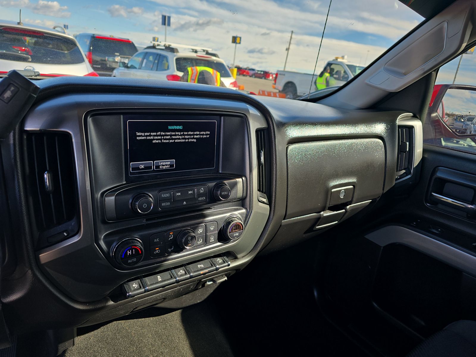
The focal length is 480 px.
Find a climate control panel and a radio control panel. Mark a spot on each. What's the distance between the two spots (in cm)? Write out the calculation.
Climate control panel: at (177, 241), depth ≈ 91.9 cm
Radio control panel: at (171, 196), depth ≈ 89.0 cm
Offset in the image plane ≈ 8.7 cm
Depth offset = 91.9 − 89.0 = 2.9 cm
Distance = √(offset in the image plane² + depth offset²) = √(8.7² + 2.9²) = 9.2 cm
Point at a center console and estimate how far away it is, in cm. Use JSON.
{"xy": [153, 187], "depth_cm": 87.4}
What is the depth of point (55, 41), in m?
0.938
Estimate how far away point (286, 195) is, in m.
1.076
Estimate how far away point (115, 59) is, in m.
1.004
